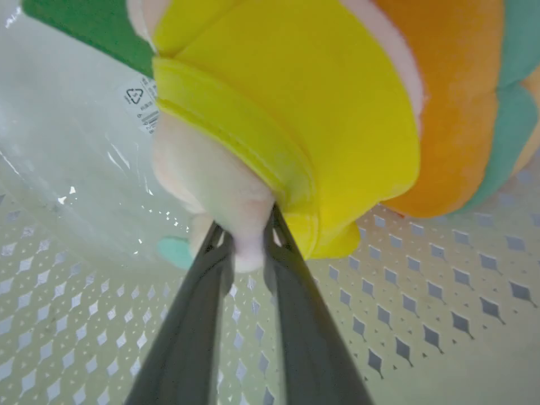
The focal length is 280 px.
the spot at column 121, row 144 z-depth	6.4 inches
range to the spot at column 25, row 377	5.1 inches
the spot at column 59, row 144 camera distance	6.3 inches
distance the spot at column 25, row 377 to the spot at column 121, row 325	2.1 inches
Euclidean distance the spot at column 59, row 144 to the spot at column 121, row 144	1.5 inches
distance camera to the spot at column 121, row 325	6.8 inches
